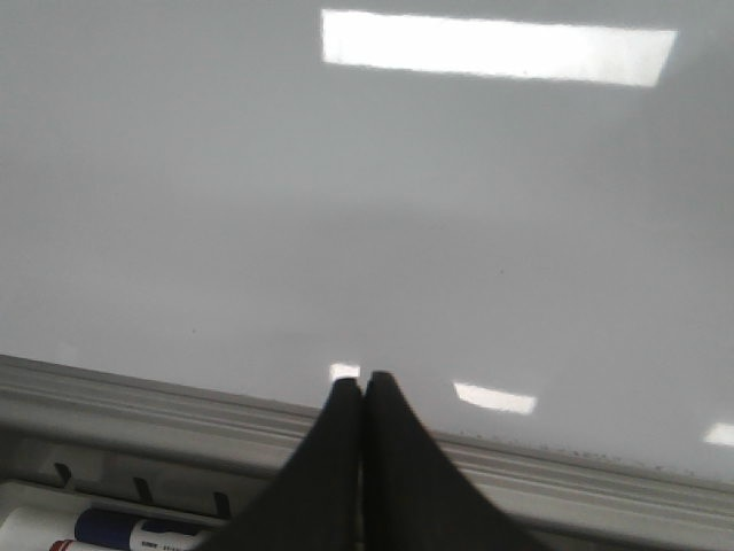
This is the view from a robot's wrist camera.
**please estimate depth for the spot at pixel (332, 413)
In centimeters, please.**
roughly 9.6cm

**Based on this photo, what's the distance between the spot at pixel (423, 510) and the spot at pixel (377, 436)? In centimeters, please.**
roughly 2.3cm

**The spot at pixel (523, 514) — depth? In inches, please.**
roughly 8.4in

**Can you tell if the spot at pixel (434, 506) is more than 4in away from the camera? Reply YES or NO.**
NO

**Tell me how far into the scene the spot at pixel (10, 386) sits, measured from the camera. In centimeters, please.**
roughly 22.4cm

